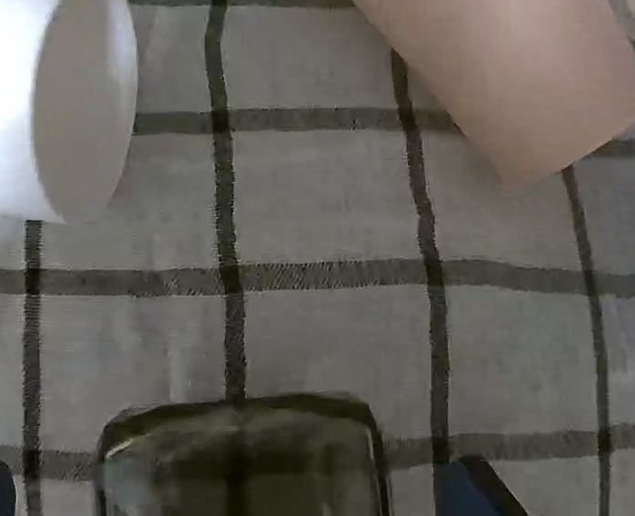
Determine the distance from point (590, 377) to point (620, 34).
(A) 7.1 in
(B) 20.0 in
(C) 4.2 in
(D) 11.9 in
C
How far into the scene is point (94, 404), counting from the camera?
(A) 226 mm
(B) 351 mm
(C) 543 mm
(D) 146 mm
D
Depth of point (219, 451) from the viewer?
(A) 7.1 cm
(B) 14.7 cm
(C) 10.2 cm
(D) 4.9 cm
B
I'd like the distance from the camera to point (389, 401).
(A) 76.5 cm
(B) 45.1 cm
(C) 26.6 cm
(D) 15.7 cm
D
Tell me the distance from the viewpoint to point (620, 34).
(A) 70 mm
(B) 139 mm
B
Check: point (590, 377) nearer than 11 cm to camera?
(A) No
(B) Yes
A
